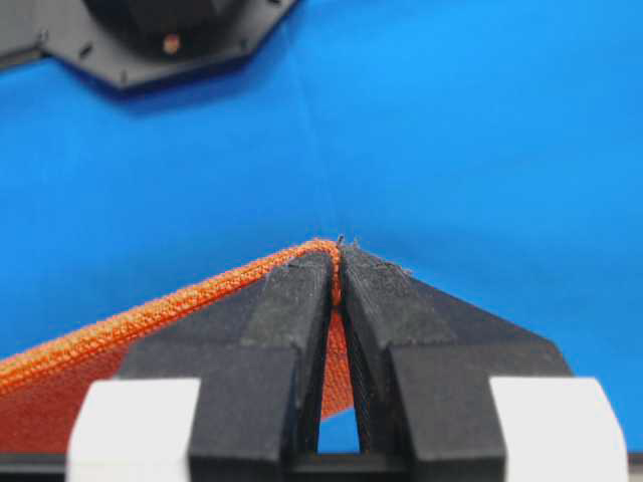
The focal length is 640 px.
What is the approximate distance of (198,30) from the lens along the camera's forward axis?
0.42 m

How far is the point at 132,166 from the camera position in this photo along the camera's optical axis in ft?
1.32

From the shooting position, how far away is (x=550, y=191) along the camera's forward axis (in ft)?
1.15

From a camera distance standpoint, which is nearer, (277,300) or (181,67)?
(277,300)

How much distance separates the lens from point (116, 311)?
35.7 cm

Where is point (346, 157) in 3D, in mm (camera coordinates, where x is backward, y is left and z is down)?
(-381, -21, -48)

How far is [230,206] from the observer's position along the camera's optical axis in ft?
1.24

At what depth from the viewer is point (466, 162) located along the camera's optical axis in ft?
1.20

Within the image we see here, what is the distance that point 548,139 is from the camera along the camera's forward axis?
1.199 ft

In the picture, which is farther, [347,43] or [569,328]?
[347,43]

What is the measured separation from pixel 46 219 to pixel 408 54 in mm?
249

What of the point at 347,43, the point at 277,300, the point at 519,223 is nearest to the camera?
the point at 277,300

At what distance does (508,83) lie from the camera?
1.269 feet

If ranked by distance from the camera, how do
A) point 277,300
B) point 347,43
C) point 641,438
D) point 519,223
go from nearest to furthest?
point 277,300 < point 641,438 < point 519,223 < point 347,43

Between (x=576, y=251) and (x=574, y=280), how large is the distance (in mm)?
17

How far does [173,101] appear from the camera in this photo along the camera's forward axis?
42.0 cm

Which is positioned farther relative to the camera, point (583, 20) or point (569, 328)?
point (583, 20)

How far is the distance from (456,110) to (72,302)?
251 millimetres

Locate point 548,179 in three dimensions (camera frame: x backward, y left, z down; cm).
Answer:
(-35.4, -13.2, -3.2)

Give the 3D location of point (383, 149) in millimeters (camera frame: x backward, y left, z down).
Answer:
(-380, -43, -52)

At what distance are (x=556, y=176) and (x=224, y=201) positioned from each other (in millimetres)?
189

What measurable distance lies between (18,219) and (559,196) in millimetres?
320

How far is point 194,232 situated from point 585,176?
0.729 ft
